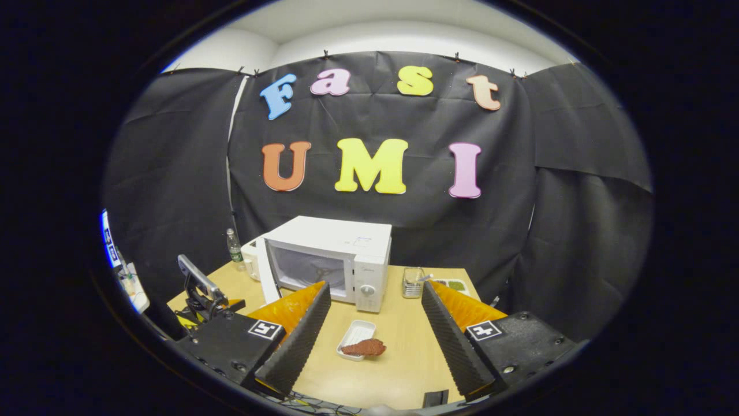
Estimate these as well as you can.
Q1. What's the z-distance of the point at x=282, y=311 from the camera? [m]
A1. 0.091 m.

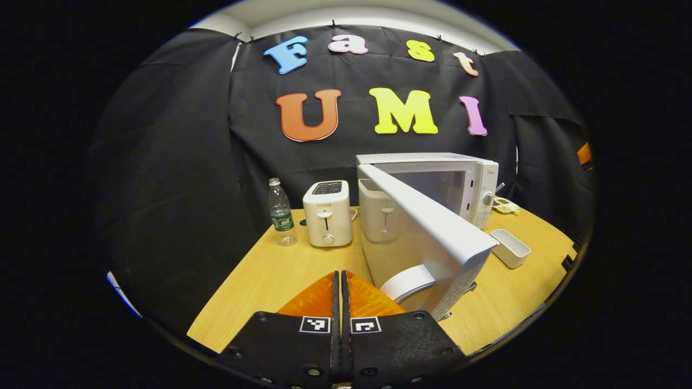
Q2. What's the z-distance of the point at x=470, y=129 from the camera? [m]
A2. 0.724 m.

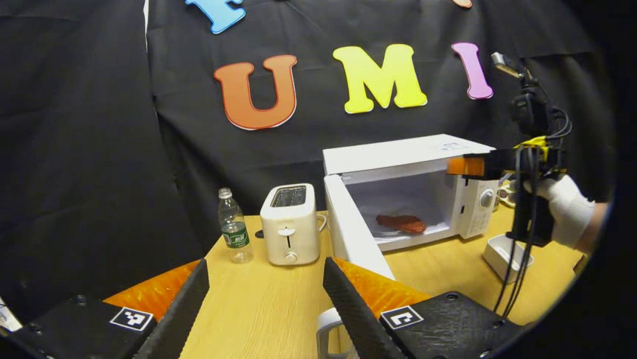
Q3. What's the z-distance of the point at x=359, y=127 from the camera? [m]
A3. 0.842 m.

